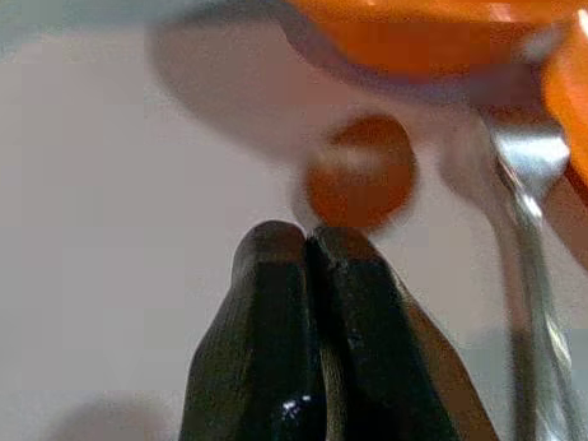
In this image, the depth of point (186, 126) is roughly 9 in.
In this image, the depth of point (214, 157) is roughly 8 in.
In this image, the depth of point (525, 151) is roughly 7 in.
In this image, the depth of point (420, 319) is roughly 3 in.
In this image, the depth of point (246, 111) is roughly 9 in.
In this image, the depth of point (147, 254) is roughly 7 in.
